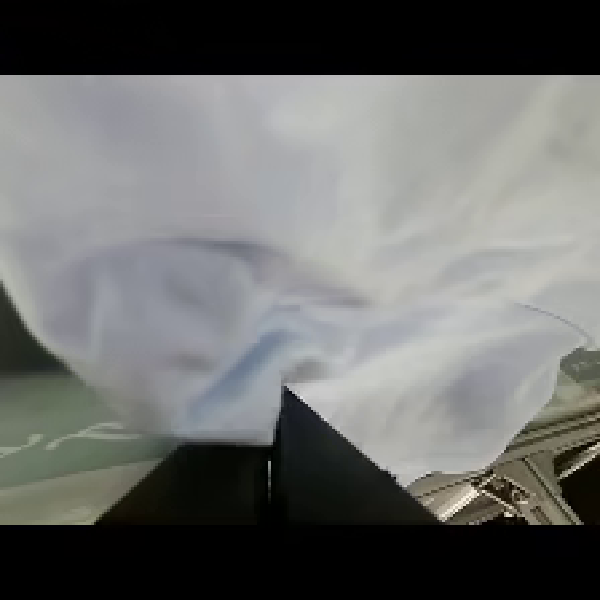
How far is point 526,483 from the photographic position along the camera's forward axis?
1.365 feet

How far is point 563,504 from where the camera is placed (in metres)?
0.419

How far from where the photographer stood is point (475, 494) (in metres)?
0.413

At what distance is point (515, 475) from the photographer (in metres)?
0.416

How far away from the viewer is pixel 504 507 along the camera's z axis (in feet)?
1.391
